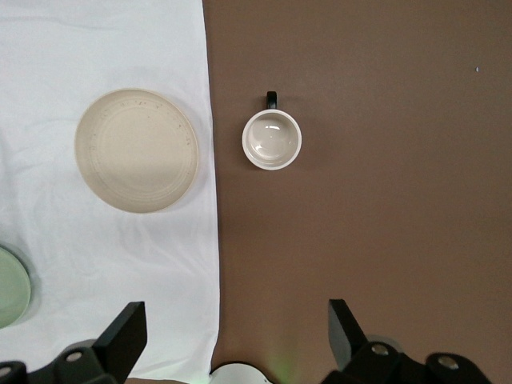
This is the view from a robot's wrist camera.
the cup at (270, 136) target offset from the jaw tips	Right 0.038 m, up 0.116 m, forward 0.423 m
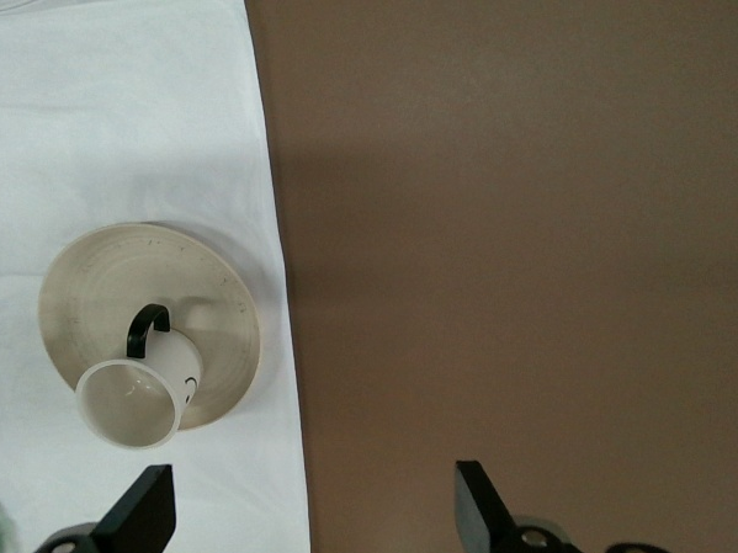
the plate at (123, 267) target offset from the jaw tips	Left 0.210 m, up 0.053 m, forward 0.323 m
